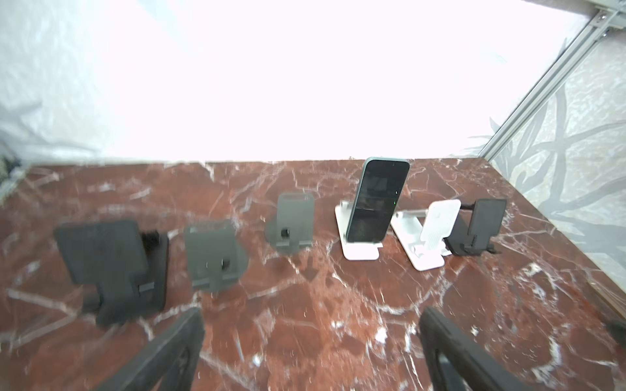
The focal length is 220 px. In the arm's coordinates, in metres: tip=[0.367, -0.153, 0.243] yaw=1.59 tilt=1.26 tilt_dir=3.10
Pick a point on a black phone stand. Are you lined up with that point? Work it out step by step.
Black phone stand: at (114, 257)
Going straight down, the gripper lands at: (276, 388)
Gap right in the picture ~ -0.193 m
Gap up in the picture ~ 0.093 m
Picture right, in the arm's axes = (cos(yaw), sin(yaw)) = (cos(1.59), sin(1.59)) = (-0.019, 1.000)
Picture up, in the arm's axes = (-sin(yaw), cos(yaw)) = (-1.000, -0.019)
Move = gap right * picture right + gap up * picture up = -0.193 * (-0.019, 1.000) + 0.093 * (-1.000, -0.019) = (-0.089, -0.195) m
New position = tip + move = (0.367, -0.153) + (-0.089, -0.195) = (0.278, -0.348) m
Distance to move = sqrt((-0.089)**2 + (-0.195)**2) = 0.214 m
Lined up (within 0.02 m)? 0.214 >= 0.02, so no
